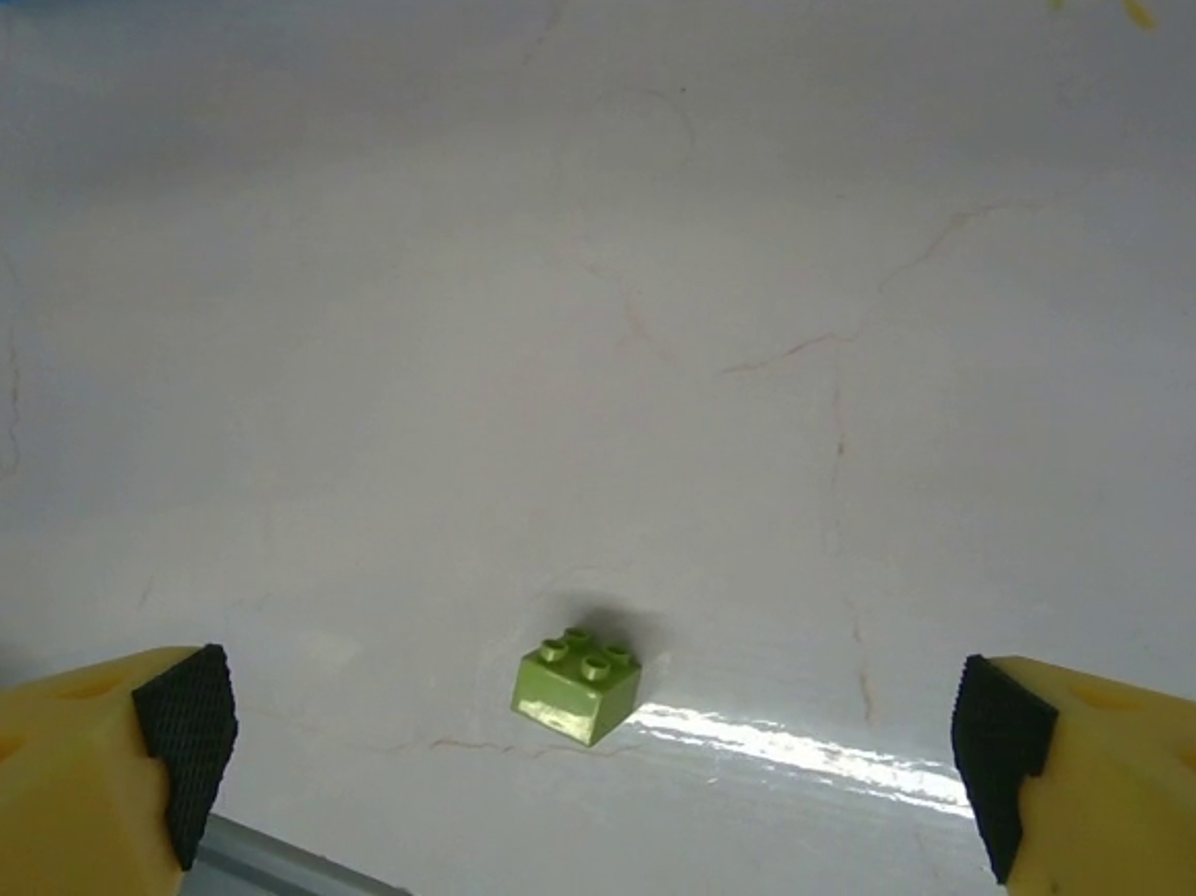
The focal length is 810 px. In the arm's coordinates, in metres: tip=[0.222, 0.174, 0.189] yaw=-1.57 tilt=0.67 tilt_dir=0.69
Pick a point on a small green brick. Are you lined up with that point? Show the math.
Small green brick: pixel (575, 688)
Where the gripper would land if lowered straight down: (846, 526)
Offset right in the picture ≈ -0.079 m
Offset up in the picture ≈ -0.054 m
Picture right, in the arm's axes = (cos(yaw), sin(yaw)) = (cos(-1.57), sin(-1.57)) = (0.001, -1.000)
Picture up, in the arm's axes = (-sin(yaw), cos(yaw)) = (1.000, 0.001)
Move = offset right × picture right + offset up × picture up = -0.079 × (0.001, -1.000) + (-0.054) × (1.000, 0.001) = (-0.054, 0.079) m
New position = tip + move = (0.222, 0.174) + (-0.054, 0.079) = (0.168, 0.253) m
Length of the move = √((-0.054)² + 0.079²) = 0.096 m
Lined up (within 0.02 m)? 0.096 ≥ 0.02, so no
